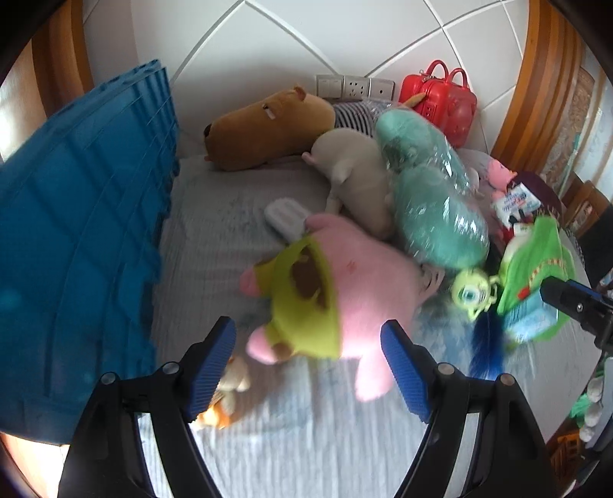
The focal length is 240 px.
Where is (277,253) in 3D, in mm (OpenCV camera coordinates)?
(-46, -8, 369)

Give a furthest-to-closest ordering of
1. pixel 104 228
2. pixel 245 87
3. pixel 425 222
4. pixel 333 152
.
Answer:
pixel 245 87 → pixel 333 152 → pixel 425 222 → pixel 104 228

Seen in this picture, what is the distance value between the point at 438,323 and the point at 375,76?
68.4 cm

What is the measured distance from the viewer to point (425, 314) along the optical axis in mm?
313

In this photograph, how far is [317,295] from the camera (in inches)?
8.41

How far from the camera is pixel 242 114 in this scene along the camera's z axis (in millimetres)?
413

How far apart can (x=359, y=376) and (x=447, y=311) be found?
0.195 metres

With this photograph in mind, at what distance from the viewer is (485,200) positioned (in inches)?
18.43

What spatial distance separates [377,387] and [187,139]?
0.738 metres

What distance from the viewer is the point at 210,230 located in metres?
0.398

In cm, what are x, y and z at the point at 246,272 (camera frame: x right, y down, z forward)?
(-7.4, 1.7, 28.4)

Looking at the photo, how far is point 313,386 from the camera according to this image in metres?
0.259

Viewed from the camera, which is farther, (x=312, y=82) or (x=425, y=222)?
(x=312, y=82)

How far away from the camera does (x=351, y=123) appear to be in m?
0.459

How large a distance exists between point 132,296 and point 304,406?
228 mm

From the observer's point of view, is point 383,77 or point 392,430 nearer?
point 392,430

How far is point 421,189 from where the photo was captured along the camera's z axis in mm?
243
